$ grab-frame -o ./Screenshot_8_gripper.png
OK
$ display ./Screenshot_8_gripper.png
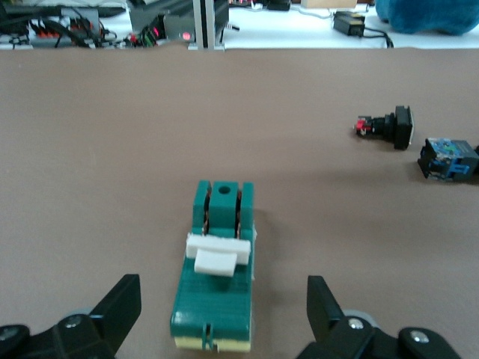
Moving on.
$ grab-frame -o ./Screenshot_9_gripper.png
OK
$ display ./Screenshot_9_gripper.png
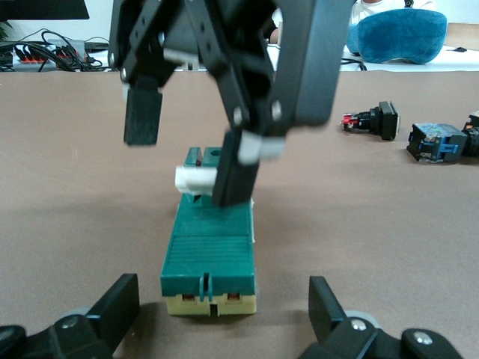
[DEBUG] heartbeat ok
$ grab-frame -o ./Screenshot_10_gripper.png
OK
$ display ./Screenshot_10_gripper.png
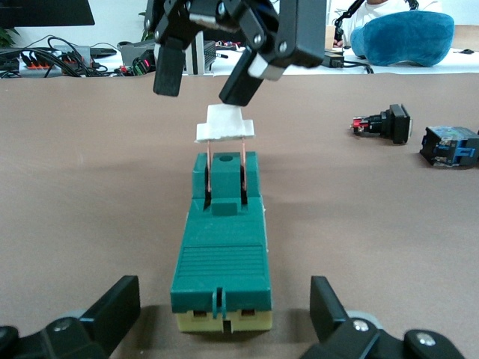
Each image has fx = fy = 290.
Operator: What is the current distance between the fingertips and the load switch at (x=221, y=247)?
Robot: 3.9 cm
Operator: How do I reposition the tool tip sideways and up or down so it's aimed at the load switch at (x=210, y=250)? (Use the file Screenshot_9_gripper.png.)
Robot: left by 0.5 cm, up by 3.2 cm
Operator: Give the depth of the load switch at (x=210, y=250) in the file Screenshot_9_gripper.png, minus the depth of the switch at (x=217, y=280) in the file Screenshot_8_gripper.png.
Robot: -3.0 cm
